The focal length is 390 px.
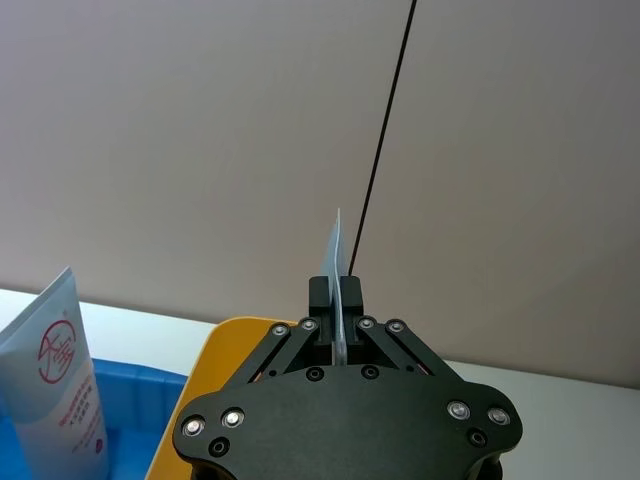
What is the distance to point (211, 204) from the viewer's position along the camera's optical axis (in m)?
0.418

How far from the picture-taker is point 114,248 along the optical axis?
448mm

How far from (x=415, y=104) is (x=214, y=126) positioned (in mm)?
193

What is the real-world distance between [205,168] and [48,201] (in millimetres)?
182

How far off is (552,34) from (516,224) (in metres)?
0.183

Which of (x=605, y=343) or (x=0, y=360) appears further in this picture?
(x=605, y=343)

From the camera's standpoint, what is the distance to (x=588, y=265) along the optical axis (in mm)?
439

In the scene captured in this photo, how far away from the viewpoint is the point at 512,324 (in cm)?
47.6

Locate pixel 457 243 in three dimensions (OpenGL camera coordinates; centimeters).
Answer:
(14.9, -0.6, -43.0)

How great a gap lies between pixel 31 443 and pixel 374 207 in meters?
0.331

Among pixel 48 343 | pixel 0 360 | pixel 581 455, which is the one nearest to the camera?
pixel 0 360

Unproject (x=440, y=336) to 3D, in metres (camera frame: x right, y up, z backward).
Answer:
(0.148, -0.124, -0.490)

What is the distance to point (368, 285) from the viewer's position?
0.460 meters

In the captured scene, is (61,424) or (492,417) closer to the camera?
(492,417)

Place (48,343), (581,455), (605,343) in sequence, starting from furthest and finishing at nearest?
(605,343), (581,455), (48,343)

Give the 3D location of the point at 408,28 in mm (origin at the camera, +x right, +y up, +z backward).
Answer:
(77, 186, -347)

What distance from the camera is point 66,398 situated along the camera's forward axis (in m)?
0.244

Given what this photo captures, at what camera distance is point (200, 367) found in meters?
0.281

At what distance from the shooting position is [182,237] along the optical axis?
1.437ft

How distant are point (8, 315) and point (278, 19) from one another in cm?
44.0

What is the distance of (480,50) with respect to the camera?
0.353 metres

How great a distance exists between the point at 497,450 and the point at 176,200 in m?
0.391
